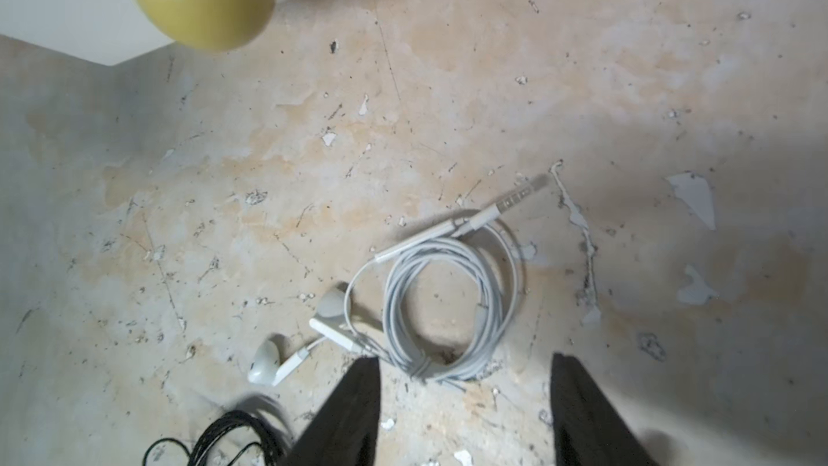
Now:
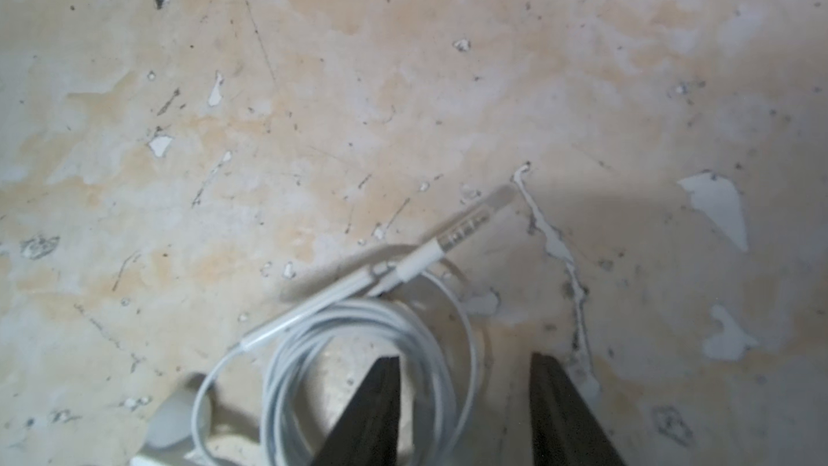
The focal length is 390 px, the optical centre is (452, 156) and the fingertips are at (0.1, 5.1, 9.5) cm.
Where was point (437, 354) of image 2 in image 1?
[492, 280]
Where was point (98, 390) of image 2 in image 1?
[284, 287]
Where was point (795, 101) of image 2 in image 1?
[758, 125]
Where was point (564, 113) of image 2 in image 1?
[588, 128]
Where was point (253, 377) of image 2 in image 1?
[376, 287]
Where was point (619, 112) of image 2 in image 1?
[627, 128]
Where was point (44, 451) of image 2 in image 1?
[252, 321]
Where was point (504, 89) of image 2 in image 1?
[547, 110]
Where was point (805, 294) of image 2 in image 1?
[756, 263]
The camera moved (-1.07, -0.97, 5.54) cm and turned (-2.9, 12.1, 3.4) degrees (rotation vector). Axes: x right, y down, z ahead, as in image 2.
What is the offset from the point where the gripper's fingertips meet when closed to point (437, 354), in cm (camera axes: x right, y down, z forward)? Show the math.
In image 1: (492, 280)
Lens distortion: small
Without the rotation = (492, 280) rotated by (2.9, -12.1, -3.4) degrees = (416, 258)
Disparity in y = 258 - 354 = -96 px
Pixels from centre = 258 - 156 = 102 px
Depth = (focal length * move down - pixels from centre * move ahead) / disparity = (390 * (-0.97) - 102 * 5.54) / (-96) = (-378.3 - 565.08) / (-96) = -943.38 / (-96) = 9.8 cm
Right of the camera: about -0.4 cm
Down from the camera: about 4.7 cm
From the fingertips = (right, down, depth) - fingertips = (-0.4, 4.7, 9.8) - (0.1, 5.1, 9.5) = (-0.5, -0.4, 0.3) cm
Between the fingers? yes
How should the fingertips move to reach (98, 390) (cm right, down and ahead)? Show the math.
In image 1: (284, 287)
Lens distortion: small
Without the rotation = (284, 287) rotated by (2.9, -12.1, -3.4) degrees = (188, 293)
Disparity in y = 293 - 390 = -97 px
Pixels from centre = 293 - 156 = 137 px
Depth = (focal length * move down - pixels from centre * move ahead) / disparity = (390 * (-0.97) - 137 * 5.54) / (-97) = (-378.3 - 758.98) / (-97) = -1137.28 / (-97) = 11.7 cm
Right of the camera: about -10.7 cm
Down from the camera: about 6.5 cm
From the fingertips = (right, down, depth) - fingertips = (-10.7, 6.5, 11.7) - (0.1, 5.1, 9.5) = (-10.8, 1.4, 2.2) cm
Between the fingers? no
